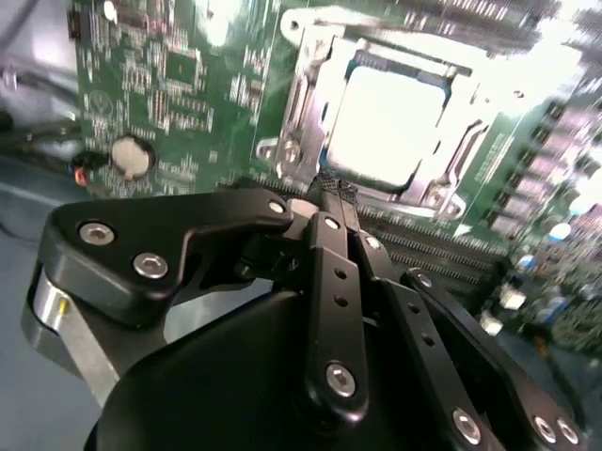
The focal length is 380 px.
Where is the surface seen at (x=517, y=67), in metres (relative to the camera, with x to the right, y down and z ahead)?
(0.084, -0.060, 0.141)

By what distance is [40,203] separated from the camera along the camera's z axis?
0.206 m

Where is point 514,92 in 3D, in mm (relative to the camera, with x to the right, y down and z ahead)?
(85, -52, 146)

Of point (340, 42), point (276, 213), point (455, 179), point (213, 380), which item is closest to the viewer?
point (213, 380)

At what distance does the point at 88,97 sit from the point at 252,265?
0.137 m

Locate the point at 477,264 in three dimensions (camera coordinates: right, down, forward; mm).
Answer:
(91, 21, 189)

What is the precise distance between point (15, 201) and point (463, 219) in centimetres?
23.6

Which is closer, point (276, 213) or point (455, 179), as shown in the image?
point (276, 213)

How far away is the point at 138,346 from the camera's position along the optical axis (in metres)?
0.068

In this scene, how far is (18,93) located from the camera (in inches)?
8.01

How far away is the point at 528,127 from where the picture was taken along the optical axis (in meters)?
0.153

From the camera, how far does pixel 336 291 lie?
8.4cm

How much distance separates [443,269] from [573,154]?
0.077 meters

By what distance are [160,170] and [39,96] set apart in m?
0.082

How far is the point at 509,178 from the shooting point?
16.5cm

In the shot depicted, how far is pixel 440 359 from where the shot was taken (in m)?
0.078

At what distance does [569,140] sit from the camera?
0.147 metres

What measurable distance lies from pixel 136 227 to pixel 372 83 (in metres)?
0.109

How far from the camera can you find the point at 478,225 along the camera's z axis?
0.590 feet

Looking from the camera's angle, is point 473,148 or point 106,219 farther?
point 473,148

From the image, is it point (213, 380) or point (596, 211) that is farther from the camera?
point (596, 211)

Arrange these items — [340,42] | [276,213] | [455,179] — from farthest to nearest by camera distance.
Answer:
[455,179] > [340,42] > [276,213]

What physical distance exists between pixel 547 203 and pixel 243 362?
16.3 centimetres
